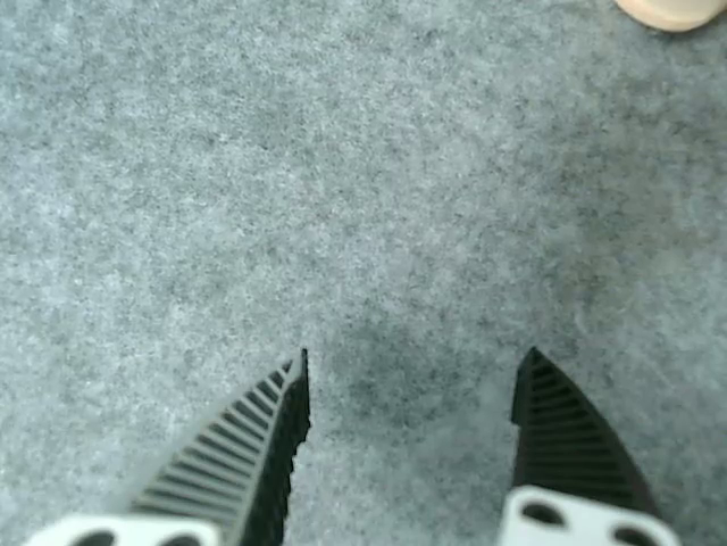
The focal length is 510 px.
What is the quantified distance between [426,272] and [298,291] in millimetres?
35

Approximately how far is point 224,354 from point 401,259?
5.3 centimetres

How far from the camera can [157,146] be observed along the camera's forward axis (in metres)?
0.140

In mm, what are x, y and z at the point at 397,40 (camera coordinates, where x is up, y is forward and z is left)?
(63, 141, -9)

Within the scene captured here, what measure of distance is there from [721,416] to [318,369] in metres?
0.106

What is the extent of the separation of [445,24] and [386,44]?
1.7cm

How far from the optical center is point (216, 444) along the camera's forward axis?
0.290 feet

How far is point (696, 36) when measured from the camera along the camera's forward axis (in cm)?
14.0

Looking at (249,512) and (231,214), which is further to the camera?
(231,214)

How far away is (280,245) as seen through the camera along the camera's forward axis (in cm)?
13.8

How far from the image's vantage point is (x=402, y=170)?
0.454ft

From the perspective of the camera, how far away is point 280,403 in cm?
9.8

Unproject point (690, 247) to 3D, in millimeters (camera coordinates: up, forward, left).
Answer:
(6, 136, -87)

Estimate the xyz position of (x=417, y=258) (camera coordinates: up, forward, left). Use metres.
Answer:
(0.003, 0.137, -0.015)

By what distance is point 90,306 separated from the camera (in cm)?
13.8

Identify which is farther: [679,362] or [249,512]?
[679,362]

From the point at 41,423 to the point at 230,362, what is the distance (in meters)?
0.053

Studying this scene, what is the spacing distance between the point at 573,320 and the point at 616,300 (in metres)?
0.012

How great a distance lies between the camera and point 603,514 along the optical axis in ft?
0.229

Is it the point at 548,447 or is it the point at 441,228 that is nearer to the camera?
the point at 548,447

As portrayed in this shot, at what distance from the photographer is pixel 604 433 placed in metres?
0.088
